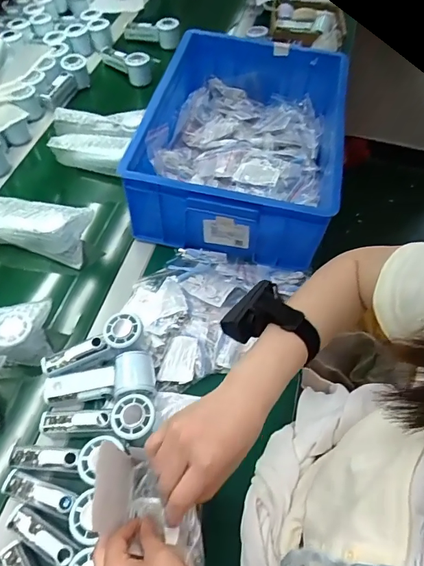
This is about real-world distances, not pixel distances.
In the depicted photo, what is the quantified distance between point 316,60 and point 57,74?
1.950 feet

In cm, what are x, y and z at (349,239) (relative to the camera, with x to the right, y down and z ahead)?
(61.6, -19.5, 188.9)

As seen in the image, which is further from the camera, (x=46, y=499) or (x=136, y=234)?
(x=136, y=234)

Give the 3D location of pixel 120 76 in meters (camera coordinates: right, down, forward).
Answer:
(-0.234, -0.527, 1.079)

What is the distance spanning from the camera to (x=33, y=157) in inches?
37.82

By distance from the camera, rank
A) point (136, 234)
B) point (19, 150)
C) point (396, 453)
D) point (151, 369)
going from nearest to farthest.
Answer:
point (396, 453) < point (151, 369) < point (136, 234) < point (19, 150)

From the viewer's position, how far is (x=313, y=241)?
0.703 m

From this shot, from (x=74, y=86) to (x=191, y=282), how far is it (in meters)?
0.624

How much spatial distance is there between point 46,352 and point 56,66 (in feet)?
2.310

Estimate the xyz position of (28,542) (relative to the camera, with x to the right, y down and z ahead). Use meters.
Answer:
(-0.212, 0.300, 0.488)

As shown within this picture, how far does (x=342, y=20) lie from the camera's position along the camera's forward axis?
1.002 m

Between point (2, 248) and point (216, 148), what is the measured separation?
0.441 metres

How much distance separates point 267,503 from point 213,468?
0.534ft

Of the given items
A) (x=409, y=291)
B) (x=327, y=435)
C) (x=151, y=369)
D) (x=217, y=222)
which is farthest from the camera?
(x=217, y=222)

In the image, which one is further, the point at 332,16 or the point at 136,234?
the point at 332,16

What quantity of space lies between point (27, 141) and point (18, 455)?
66.4cm

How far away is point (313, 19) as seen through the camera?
3.452ft

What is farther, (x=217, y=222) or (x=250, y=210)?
(x=217, y=222)

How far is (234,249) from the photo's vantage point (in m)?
0.755

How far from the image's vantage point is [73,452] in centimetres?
53.7

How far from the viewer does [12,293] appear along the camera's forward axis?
3.253 ft

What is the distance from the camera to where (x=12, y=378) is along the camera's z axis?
685 mm

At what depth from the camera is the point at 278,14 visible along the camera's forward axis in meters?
1.019
